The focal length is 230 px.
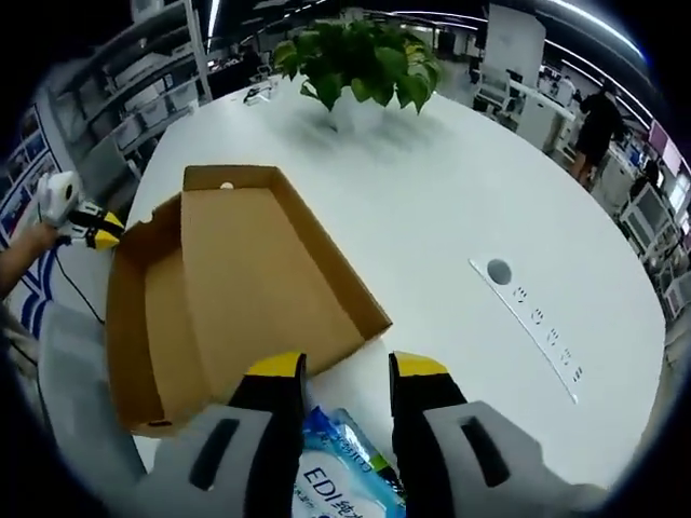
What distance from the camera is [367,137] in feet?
1.56

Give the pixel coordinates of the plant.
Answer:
(361, 59)

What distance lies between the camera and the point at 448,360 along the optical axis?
206 mm

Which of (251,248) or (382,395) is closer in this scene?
(382,395)

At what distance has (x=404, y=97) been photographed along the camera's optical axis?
393mm

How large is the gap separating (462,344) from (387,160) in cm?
35.1

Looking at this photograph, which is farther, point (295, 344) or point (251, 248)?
point (251, 248)

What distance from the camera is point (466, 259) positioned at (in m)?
0.28

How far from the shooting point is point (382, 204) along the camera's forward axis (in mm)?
341

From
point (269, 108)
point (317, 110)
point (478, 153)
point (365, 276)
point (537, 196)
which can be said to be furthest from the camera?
point (269, 108)

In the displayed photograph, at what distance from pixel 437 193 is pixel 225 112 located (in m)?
0.97

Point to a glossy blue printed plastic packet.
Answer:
[343, 469]

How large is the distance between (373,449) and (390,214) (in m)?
0.30

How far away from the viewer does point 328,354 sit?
0.19 m

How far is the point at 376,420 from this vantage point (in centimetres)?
17.8

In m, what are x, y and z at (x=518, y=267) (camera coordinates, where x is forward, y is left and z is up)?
(0.262, -0.251, -0.018)

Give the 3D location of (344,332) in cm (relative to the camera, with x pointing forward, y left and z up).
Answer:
(21.9, 0.2, -7.8)

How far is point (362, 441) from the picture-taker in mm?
164

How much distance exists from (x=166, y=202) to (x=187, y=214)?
0.233 feet
